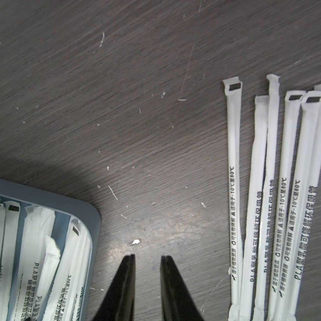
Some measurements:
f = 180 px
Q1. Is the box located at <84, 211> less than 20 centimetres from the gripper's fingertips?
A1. yes

